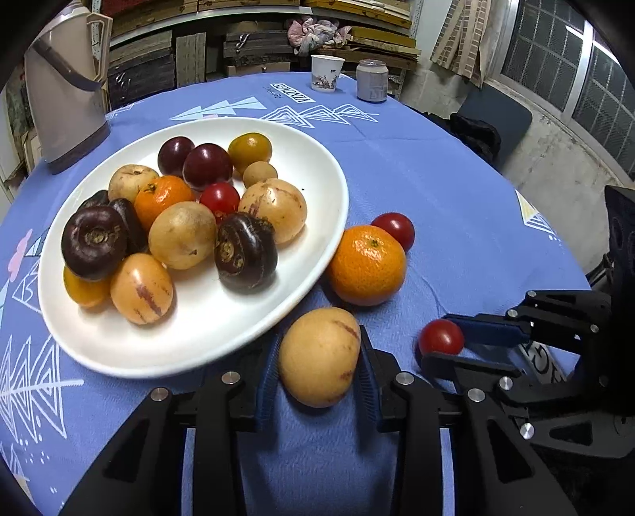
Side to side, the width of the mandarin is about 4 centimeters.
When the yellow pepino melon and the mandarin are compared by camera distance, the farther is the mandarin.
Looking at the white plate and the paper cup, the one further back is the paper cup.
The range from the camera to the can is 37 centimeters.
